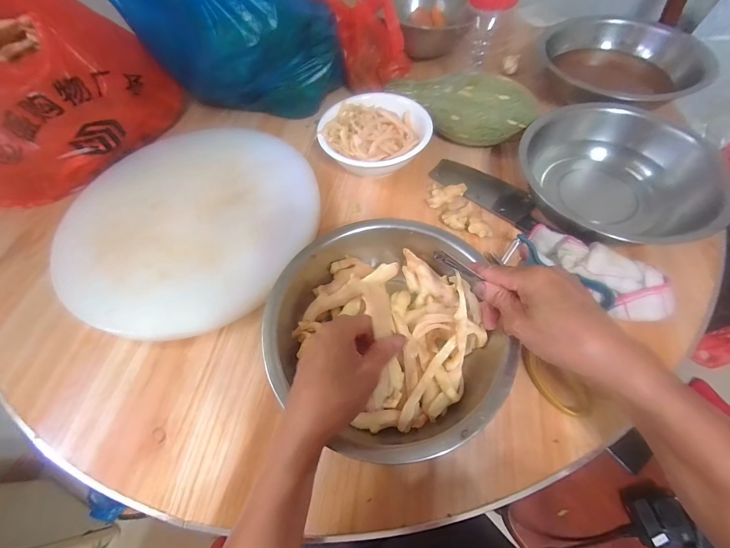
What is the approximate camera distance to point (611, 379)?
23.9 cm

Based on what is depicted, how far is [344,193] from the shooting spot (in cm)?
54.2

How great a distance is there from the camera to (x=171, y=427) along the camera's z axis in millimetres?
391

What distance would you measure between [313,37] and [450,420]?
626 millimetres

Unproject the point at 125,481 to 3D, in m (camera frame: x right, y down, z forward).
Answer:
(-0.274, 0.238, 0.363)

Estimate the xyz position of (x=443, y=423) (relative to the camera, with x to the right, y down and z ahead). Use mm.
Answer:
(85, 162, 343)

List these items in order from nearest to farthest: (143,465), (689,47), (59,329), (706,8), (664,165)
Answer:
(143,465)
(59,329)
(664,165)
(689,47)
(706,8)

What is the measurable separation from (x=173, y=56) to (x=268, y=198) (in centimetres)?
32.1

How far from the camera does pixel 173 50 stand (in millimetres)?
557

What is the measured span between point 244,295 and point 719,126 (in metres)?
1.066

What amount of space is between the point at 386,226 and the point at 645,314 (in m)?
0.345

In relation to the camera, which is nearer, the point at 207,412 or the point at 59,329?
the point at 207,412

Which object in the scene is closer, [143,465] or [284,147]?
[143,465]

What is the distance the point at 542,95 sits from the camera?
0.740 m

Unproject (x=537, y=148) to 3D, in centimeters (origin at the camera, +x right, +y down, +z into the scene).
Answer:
(27.6, -20.0, 50.7)

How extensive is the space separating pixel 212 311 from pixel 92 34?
0.449m

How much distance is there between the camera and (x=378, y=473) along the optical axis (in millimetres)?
358

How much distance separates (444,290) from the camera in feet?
1.363

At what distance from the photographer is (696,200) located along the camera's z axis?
45.1 centimetres

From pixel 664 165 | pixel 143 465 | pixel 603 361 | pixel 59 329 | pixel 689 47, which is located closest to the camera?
pixel 603 361

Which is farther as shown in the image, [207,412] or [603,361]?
[207,412]

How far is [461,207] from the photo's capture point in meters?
0.508
